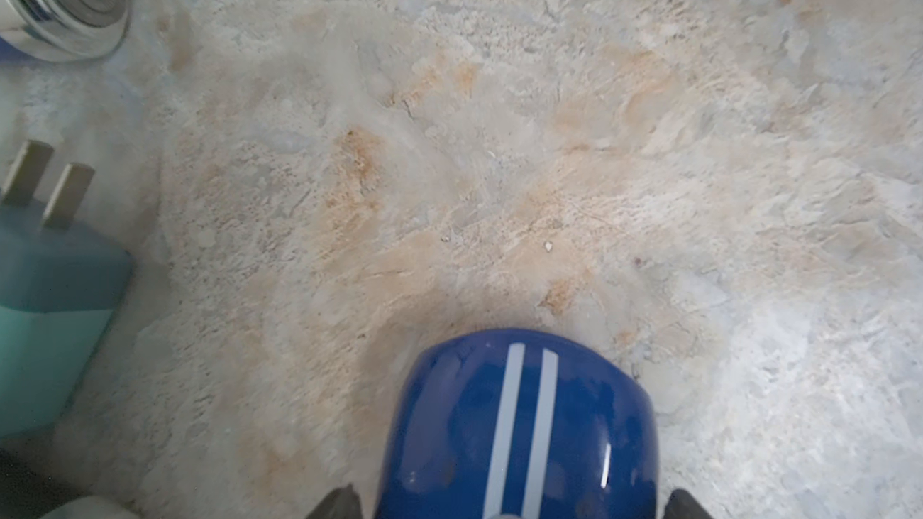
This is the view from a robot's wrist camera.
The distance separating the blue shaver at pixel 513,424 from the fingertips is 23 mm.
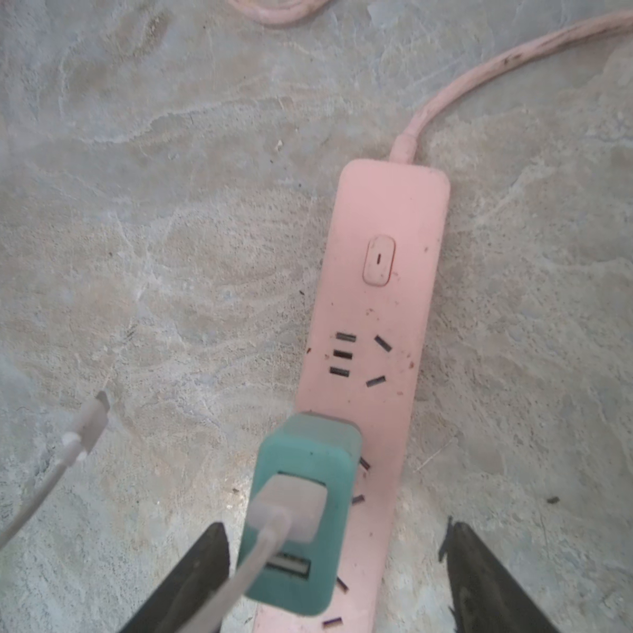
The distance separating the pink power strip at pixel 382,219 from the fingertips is 104 mm.
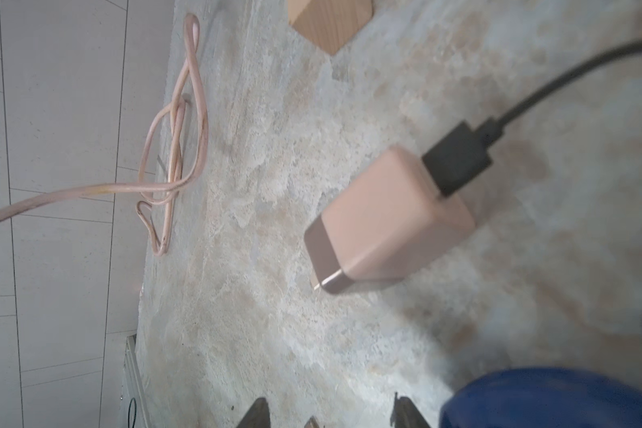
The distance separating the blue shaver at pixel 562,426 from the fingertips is 64 mm.
